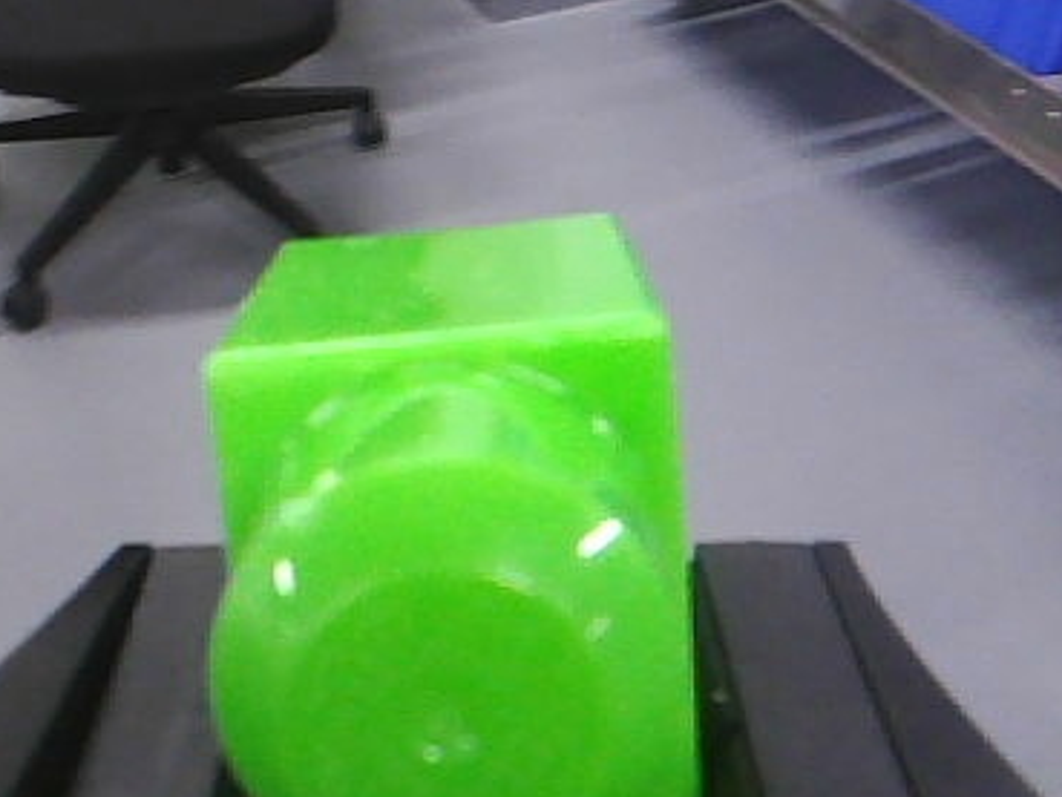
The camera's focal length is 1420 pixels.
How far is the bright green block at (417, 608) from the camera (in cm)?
8.8
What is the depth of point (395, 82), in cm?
238.8
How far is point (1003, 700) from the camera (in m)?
1.38
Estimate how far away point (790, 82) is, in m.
2.36
